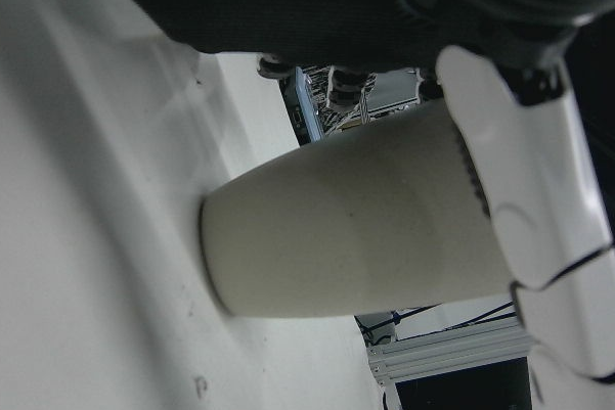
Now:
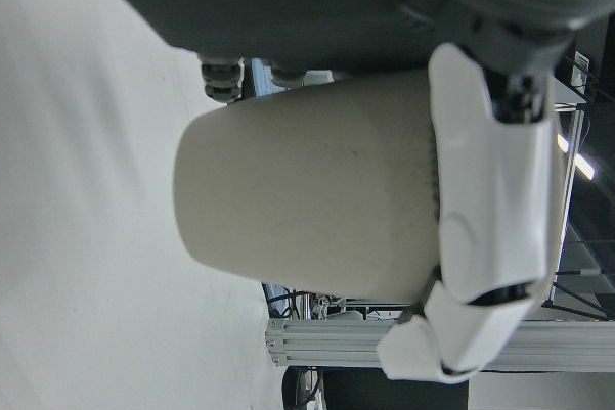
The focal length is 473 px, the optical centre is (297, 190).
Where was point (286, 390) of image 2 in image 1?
[382, 402]
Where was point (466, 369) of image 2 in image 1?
on the gripper
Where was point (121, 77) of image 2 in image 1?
hidden
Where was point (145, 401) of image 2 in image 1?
out of view
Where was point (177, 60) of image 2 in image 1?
hidden
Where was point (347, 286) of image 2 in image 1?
moved
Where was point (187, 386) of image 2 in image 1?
out of view
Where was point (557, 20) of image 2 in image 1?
on the gripper
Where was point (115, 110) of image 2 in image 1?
hidden
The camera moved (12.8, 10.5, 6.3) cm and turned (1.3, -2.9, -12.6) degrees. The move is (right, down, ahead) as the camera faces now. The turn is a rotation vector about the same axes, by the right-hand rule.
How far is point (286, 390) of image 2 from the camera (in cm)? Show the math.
Match in image 1: (382, 402)
Lens distortion: small
Corrected for the turn = (382, 402) rotated by (-1.3, 2.9, 12.6) degrees = (357, 433)
Shift in x = 357 - 286 = 71 px
Pixels from centre = 357 - 297 = 60 px
Depth = (focal length * move right - pixels from centre * move ahead) / shift = (473 * 12.8 - 60 * 6.3) / 71 = (6054.4 - 378) / 71 = 5676.4 / 71 = 79.9 cm
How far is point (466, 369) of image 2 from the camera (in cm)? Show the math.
Match in image 1: it moves with the camera, so can't triangulate
Estimated depth ~ 9.6 cm
